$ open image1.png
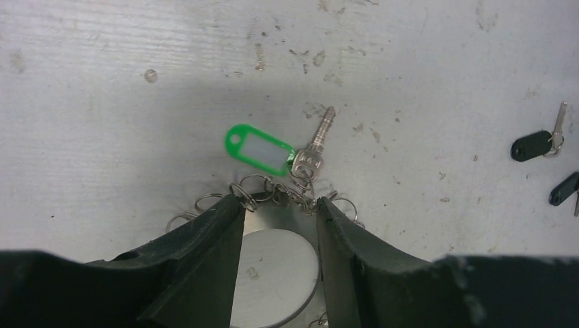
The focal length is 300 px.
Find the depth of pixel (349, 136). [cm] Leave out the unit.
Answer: 20.8
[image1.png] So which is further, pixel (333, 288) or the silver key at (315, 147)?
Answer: silver key at (315, 147)
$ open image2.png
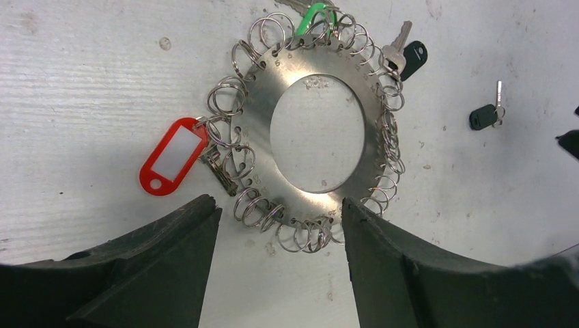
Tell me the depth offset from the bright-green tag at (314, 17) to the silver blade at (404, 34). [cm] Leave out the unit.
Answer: 4.3
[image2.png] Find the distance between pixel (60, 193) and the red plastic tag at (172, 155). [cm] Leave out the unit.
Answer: 5.6
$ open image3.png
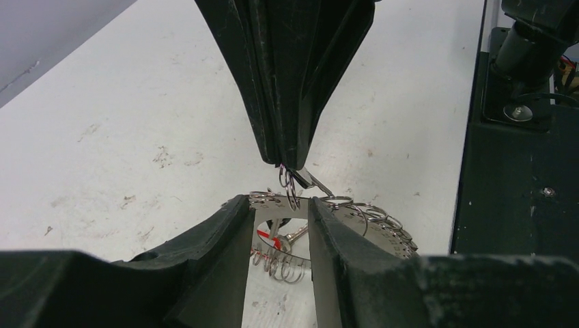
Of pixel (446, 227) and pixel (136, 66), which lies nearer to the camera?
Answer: pixel (446, 227)
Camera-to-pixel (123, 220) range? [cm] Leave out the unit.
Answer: 34.0
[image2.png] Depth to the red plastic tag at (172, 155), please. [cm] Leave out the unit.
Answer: 16.9
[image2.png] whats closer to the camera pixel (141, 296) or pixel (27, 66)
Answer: pixel (141, 296)
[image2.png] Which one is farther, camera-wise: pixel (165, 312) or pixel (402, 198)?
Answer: pixel (402, 198)
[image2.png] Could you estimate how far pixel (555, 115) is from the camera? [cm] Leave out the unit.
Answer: 41.2
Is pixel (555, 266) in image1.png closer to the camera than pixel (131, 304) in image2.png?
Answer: yes
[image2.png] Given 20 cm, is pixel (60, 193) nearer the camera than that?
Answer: yes
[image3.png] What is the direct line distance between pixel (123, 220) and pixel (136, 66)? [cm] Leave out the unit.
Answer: 31.0
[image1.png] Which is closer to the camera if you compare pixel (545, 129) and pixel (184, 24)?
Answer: pixel (184, 24)
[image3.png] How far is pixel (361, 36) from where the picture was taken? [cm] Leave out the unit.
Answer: 12.9
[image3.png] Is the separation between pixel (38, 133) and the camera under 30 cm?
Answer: no
